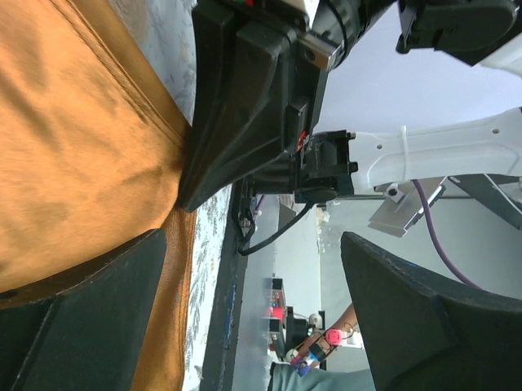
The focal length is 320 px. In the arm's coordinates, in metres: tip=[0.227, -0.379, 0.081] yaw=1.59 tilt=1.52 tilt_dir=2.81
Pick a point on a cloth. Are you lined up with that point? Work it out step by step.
Cloth: pixel (93, 129)
Going straight down, the gripper lands at: (133, 240)
Offset right in the image: about -0.047 m
Offset up in the image: about 0.034 m
Image right, in the arm's axes = (cos(yaw), sin(yaw)) = (cos(1.59), sin(1.59)) = (-0.019, 1.000)
Image up, in the arm's axes = (-sin(yaw), cos(yaw)) = (-1.000, -0.019)
Move = offset right * image right + offset up * image up = -0.047 * (-0.019, 1.000) + 0.034 * (-1.000, -0.019) = (-0.033, -0.048) m
Goal = tip + move = (0.227, -0.379) + (-0.033, -0.048) = (0.194, -0.427) m
Distance to move = sqrt((-0.033)^2 + (-0.048)^2) = 0.058 m
Lined up (within 0.02 m)? 0.058 >= 0.02, so no
